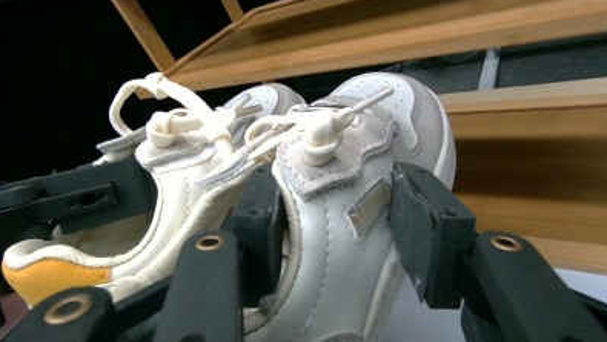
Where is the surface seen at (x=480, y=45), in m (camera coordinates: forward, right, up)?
(0.165, 0.089, 0.064)

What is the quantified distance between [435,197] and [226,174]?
0.06 meters

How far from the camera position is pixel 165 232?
10.1 centimetres

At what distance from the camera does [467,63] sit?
1803 millimetres

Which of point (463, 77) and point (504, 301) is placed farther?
point (463, 77)

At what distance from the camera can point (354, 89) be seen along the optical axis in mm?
156

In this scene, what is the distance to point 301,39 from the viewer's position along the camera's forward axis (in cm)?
27.5

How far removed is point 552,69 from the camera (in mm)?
1473

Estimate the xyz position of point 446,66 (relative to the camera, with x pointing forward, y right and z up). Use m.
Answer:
(1.867, 0.812, 0.594)

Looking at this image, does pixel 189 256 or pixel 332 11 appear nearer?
pixel 189 256

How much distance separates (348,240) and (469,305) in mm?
31

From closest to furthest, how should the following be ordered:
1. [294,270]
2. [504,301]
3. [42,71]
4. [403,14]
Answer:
[504,301] → [294,270] → [403,14] → [42,71]

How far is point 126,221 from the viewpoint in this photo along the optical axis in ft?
0.42

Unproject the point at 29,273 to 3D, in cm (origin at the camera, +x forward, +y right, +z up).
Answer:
(11.3, -9.1, -3.4)

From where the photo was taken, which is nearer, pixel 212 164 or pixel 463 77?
pixel 212 164

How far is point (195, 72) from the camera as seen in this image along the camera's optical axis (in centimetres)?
30.8

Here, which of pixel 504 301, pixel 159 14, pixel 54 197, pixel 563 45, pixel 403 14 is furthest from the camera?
pixel 563 45

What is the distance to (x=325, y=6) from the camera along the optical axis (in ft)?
1.11

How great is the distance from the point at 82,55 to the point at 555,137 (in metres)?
1.30

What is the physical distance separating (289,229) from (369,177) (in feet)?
0.09

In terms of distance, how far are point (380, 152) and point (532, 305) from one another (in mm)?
59

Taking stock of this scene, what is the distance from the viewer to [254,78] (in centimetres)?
24.9

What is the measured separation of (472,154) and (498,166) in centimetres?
3.2
